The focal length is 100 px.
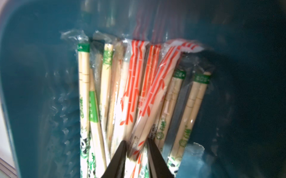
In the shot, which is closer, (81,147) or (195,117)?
(195,117)

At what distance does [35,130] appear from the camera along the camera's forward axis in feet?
0.292

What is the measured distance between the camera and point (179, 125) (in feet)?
0.289

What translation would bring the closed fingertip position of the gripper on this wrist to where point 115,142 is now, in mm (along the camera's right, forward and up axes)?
(-24, 2, 2)

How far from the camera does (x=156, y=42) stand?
3.10 inches

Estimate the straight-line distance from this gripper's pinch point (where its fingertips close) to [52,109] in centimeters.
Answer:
9.1

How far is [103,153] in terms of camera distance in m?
0.100

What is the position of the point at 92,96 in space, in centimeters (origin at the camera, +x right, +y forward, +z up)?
(-4.2, 9.0, -0.6)

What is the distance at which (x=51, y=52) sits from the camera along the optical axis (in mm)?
76

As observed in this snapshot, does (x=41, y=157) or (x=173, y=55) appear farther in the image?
(x=41, y=157)

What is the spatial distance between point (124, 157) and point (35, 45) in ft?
0.317

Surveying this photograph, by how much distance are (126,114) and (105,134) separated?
0.107 ft

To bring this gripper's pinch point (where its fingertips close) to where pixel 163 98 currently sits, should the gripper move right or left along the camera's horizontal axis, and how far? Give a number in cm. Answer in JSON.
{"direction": "right", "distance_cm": 2.0}

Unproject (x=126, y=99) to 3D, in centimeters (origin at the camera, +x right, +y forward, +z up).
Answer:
(-1.2, 8.7, -0.9)

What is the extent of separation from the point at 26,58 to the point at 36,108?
0.139ft

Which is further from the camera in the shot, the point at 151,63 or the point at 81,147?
the point at 81,147

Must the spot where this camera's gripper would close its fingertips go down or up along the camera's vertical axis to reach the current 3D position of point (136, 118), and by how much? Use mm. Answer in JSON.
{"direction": "up", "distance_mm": 25}

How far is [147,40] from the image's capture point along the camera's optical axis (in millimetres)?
79

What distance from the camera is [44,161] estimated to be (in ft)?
0.329

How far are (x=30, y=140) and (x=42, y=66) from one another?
6.3cm

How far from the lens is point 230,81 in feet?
0.242

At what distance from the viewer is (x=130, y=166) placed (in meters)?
0.093

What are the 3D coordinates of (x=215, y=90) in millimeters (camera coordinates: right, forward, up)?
(59, 78, -1)

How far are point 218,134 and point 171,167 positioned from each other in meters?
0.051
